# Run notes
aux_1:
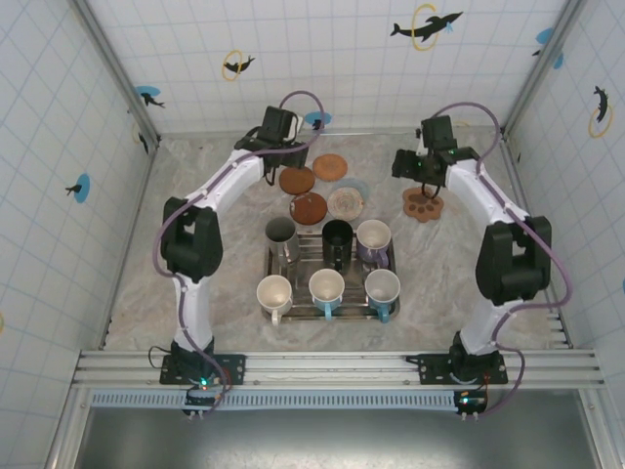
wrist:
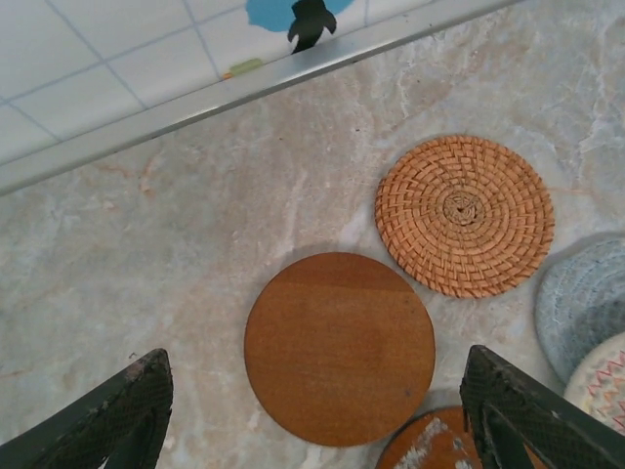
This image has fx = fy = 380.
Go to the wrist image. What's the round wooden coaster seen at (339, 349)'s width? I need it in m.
0.110 metres

